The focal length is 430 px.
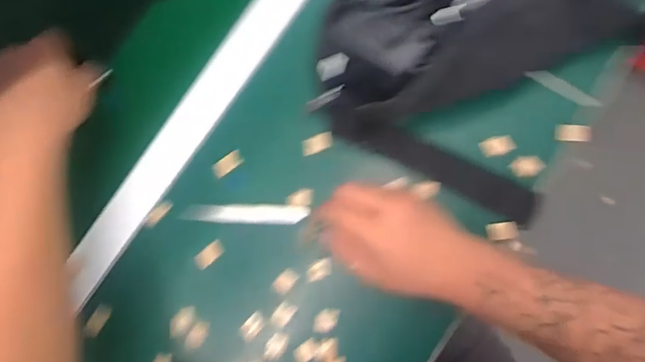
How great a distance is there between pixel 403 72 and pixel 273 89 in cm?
14.5

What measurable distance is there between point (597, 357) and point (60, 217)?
448 millimetres

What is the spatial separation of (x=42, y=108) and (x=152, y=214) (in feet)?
0.443

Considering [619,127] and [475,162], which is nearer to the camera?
[475,162]

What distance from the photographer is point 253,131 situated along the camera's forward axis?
1.432ft

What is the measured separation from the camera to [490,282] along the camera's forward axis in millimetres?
350

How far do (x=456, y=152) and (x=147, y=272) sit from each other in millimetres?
322

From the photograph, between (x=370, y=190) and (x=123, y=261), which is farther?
(x=123, y=261)

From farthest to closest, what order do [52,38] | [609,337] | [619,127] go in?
[619,127] > [52,38] > [609,337]

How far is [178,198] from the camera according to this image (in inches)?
17.04

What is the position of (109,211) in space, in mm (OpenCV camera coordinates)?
(-214, 30, 442)

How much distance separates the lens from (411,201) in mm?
381

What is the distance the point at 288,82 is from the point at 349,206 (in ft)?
0.495

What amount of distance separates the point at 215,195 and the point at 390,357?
0.255 meters

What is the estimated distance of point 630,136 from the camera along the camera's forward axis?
108.4 cm

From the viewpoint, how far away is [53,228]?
1.160 ft

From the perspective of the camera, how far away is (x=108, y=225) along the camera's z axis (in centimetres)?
44.2

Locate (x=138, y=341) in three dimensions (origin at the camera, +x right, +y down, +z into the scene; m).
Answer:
(-0.175, 0.153, 0.419)

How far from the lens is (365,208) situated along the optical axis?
0.352m

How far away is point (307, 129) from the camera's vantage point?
0.439m

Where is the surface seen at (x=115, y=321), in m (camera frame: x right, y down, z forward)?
(-0.200, 0.136, 0.426)

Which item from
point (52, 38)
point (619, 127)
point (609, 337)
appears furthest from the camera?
point (619, 127)
